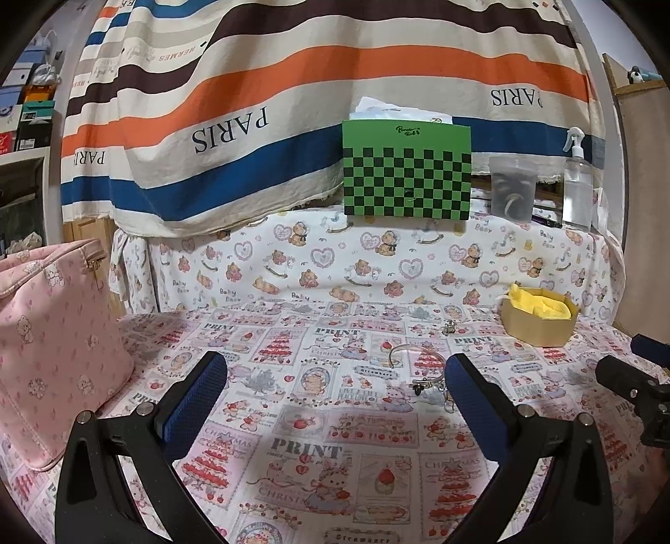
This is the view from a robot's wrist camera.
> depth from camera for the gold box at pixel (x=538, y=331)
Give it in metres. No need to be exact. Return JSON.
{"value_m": 0.25}
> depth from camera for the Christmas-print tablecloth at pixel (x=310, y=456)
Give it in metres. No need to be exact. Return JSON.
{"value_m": 0.15}
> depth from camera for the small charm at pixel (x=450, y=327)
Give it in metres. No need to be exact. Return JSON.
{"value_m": 0.32}
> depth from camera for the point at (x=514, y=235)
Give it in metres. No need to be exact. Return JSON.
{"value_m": 0.33}
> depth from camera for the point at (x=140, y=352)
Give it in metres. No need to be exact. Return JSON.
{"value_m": 0.27}
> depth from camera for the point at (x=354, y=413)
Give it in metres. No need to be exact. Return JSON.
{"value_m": 0.19}
